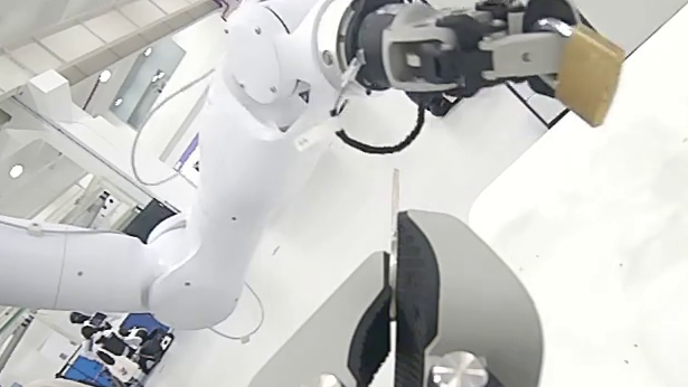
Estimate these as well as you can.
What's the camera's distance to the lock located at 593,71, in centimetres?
26.6 cm

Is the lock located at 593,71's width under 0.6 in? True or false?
false

